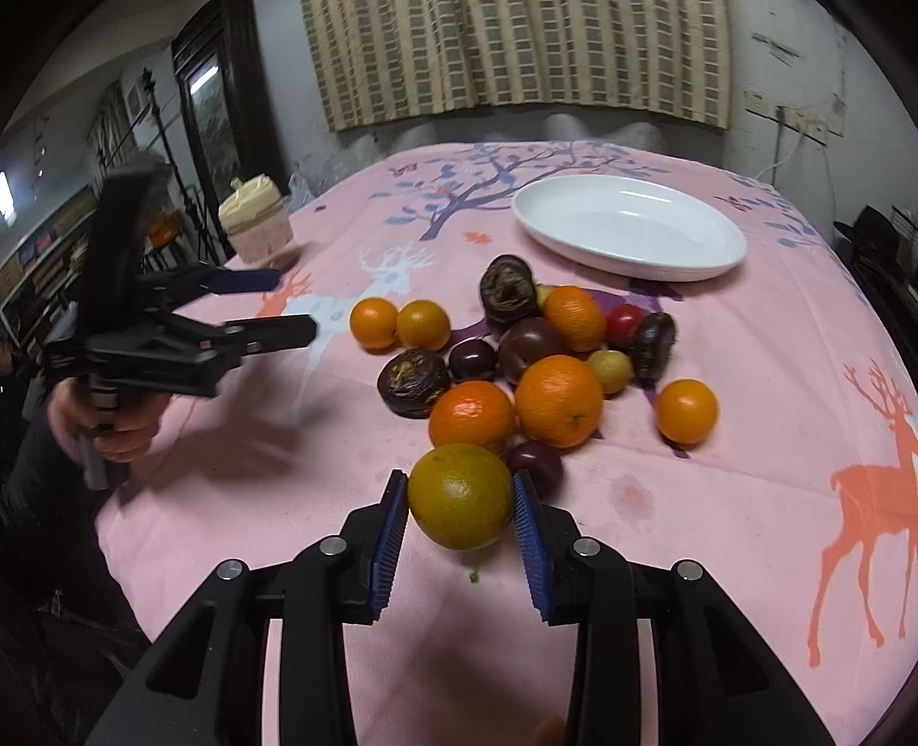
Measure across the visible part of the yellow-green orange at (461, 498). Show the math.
Real span ≈ 3.6 cm
Opposite edges: (461, 443), (461, 551)
Span in pixels = 551 - 443 = 108 px
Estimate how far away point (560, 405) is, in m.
0.156
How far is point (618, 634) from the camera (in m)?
0.048
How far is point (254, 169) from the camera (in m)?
1.175
